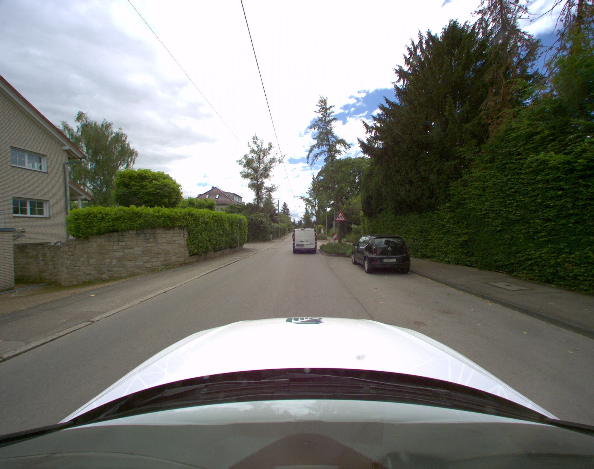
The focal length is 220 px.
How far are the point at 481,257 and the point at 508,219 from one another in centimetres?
168

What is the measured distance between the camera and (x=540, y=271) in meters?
5.64

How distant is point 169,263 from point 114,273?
200 cm

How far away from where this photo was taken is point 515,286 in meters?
5.51

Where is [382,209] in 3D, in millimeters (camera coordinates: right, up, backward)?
(6033, 1739, -16581)

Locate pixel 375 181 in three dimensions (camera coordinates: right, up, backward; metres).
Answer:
(5.32, 3.69, -15.97)

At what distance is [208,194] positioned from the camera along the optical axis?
45.9 m

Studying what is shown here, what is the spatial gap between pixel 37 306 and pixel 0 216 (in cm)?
1155

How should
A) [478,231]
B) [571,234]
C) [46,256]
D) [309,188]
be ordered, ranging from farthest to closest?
[309,188]
[46,256]
[478,231]
[571,234]

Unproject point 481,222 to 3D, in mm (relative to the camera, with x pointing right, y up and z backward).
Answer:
(5989, 356, -7387)

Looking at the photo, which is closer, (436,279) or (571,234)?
(571,234)

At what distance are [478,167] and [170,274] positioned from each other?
1190cm

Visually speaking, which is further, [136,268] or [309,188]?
[309,188]

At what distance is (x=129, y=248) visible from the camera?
9.51 metres

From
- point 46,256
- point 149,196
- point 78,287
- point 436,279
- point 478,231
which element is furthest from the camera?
point 46,256

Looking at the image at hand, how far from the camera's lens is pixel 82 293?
6.28 metres

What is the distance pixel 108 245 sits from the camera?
30.9 ft

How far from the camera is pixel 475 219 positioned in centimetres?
761

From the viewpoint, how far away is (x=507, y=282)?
5.90 meters

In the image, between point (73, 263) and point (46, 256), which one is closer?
point (73, 263)

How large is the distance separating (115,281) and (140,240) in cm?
198

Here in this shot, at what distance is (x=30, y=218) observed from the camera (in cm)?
1460

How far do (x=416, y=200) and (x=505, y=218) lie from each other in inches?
163
